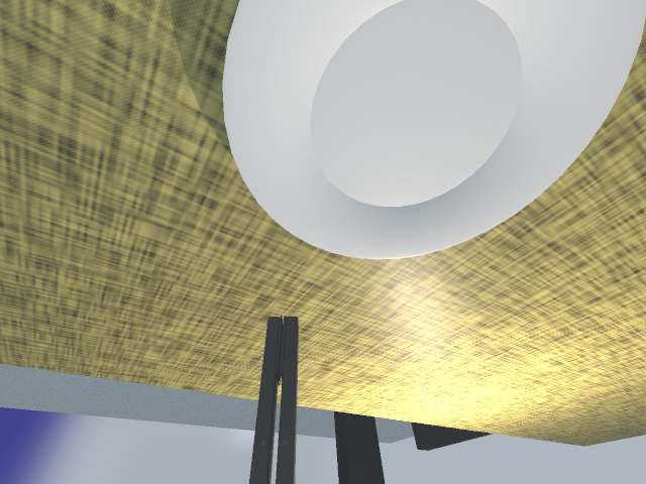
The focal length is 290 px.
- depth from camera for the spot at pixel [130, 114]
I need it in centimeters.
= 15.2
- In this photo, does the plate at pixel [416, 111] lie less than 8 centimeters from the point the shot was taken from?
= No
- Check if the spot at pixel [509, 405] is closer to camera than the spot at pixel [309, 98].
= No
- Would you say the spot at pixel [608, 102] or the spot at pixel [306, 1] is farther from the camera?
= spot at pixel [608, 102]
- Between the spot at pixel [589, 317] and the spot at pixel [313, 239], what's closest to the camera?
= spot at pixel [313, 239]
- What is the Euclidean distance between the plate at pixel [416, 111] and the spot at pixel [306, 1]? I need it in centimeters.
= 7.4
